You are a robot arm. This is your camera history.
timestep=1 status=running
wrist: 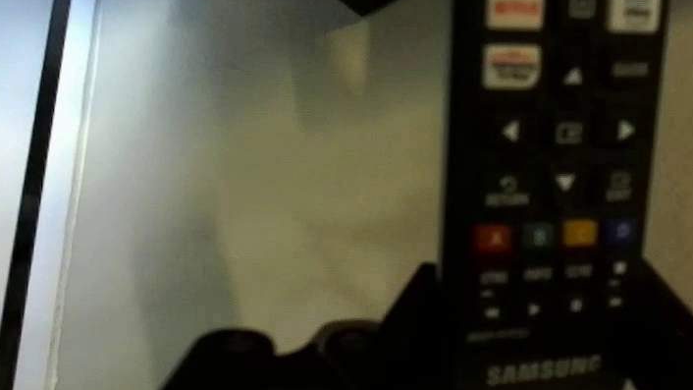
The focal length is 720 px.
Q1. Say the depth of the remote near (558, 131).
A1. roughly 132 millimetres

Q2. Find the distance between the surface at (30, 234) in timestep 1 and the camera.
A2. roughly 663 millimetres

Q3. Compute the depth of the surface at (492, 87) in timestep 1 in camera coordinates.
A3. roughly 129 millimetres

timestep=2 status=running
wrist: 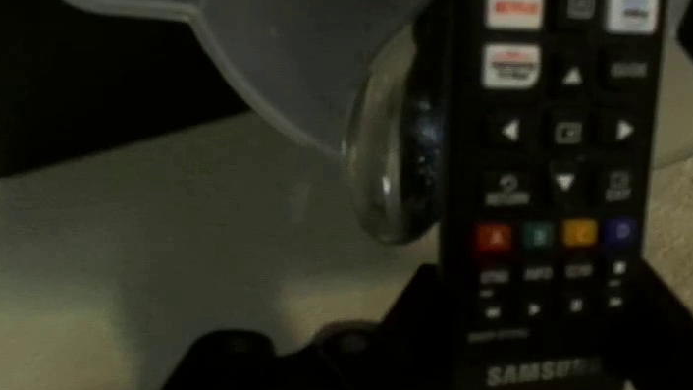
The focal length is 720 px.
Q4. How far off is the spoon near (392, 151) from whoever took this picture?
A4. roughly 157 millimetres

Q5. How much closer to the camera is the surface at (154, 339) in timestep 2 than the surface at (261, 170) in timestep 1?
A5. 201 millimetres

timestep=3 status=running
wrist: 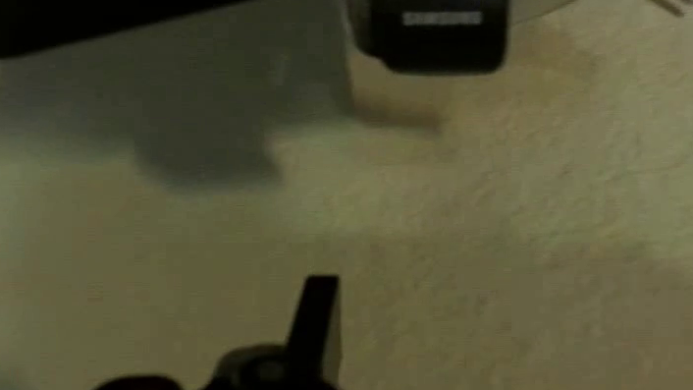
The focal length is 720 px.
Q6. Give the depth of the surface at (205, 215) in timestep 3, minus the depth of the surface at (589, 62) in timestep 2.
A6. 235 millimetres

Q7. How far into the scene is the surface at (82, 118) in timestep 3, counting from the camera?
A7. roughly 437 millimetres

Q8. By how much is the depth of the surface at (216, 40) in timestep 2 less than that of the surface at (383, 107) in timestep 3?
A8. 204 millimetres

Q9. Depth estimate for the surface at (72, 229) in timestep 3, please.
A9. roughly 398 millimetres

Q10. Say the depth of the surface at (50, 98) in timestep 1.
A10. roughly 718 millimetres

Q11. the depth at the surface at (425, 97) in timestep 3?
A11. roughly 348 millimetres

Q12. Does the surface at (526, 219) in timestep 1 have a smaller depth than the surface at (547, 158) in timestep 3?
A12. yes

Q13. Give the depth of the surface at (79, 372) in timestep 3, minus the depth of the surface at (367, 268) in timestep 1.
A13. -70 millimetres

